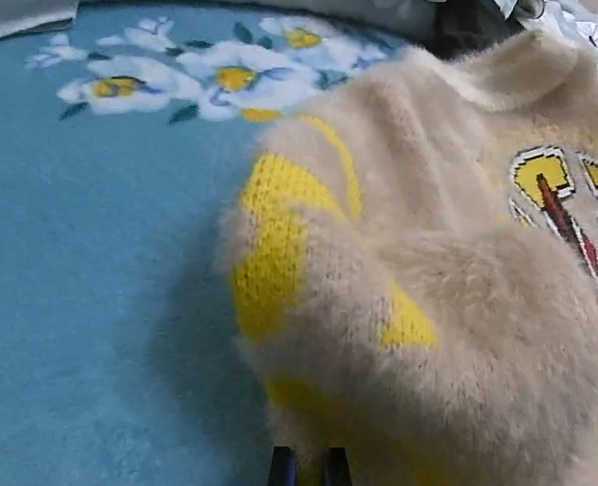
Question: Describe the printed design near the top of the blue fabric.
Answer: It shows white flowers with yellow centers and dark green leaves.

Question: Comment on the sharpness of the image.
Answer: The image looks somewhat soft and grainy, with fine details a little blurred.

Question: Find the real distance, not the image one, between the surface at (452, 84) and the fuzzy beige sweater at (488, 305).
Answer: 19.8 cm

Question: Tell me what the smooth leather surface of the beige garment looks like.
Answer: It isn't leather; it's fuzzy knit.

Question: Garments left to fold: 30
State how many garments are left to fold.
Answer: 30 garments

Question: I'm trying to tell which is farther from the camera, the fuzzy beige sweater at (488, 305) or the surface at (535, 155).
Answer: The surface at (535, 155)

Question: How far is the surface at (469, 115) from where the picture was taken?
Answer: 25.2 cm

